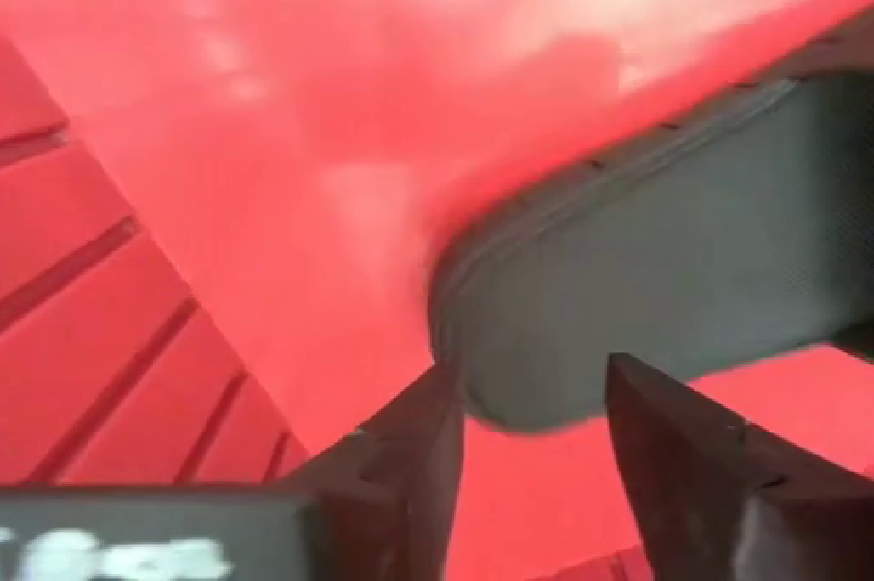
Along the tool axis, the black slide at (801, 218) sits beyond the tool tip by 6.7 cm.
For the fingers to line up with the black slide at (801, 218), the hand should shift 8.6 cm to the right.
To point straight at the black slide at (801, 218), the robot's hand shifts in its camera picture up.
